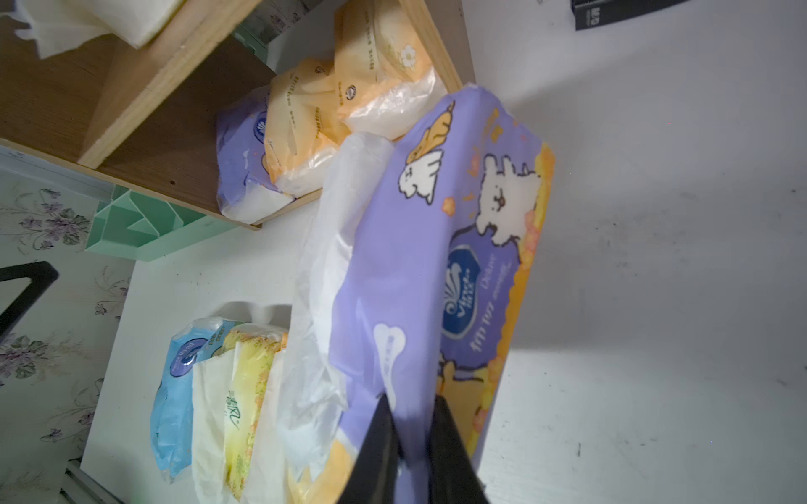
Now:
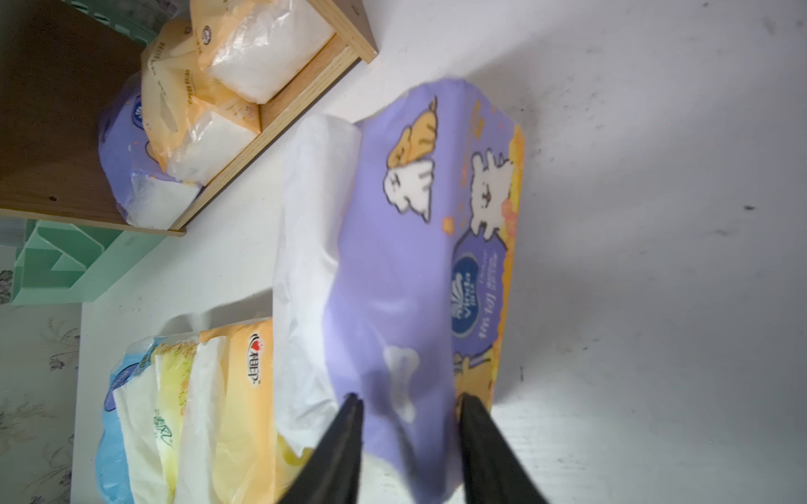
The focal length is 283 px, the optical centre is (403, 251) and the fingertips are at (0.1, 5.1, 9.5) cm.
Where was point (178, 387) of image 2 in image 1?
[256, 377]
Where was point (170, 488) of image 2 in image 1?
[226, 463]
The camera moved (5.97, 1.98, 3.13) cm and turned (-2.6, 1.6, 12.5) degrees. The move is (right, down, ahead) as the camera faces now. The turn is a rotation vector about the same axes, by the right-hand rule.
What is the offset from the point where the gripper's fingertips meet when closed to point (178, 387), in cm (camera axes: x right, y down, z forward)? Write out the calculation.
Match in image 1: (256, 377)
Lens distortion: small
Corrected for the turn = (256, 377) rotated by (2.6, -1.6, -12.5) degrees = (279, 393)
Shift in x = 279 - 178 = 101 px
Pixels from centre = 279 - 403 = -124 px
Depth = (focal length * move right - pixels from centre * move ahead) / shift = (283 * 5.97 - (-124) * 3.13) / 101 = (1689.51 - (-388.12)) / 101 = 2077.63 / 101 = 20.6 cm
Right of the camera ~ -16.5 cm
Down from the camera ~ 9.3 cm
Offset = (right, down, depth) - fingertips = (-16.5, 9.3, 20.6) - (0.1, 5.1, 9.5) = (-16.6, 4.2, 11.1) cm
Would the fingertips close on that exact spot? no
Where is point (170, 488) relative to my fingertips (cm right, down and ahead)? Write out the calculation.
Match in image 1: (226, 463)
Lens distortion: small
Corrected for the turn = (226, 463) rotated by (2.6, -1.6, -12.5) degrees = (269, 480)
Shift in x = 269 - 170 = 99 px
Pixels from centre = 269 - 403 = -134 px
Depth = (focal length * move right - pixels from centre * move ahead) / shift = (283 * 5.97 - (-134) * 3.13) / 99 = (1689.51 - (-419.42)) / 99 = 2108.93 / 99 = 21.3 cm
Right of the camera ~ -17.7 cm
Down from the camera ~ 16.7 cm
Offset = (right, down, depth) - fingertips = (-17.7, 16.7, 21.3) - (0.1, 5.1, 9.5) = (-17.8, 11.6, 11.8) cm
Would the fingertips close on that exact spot? no
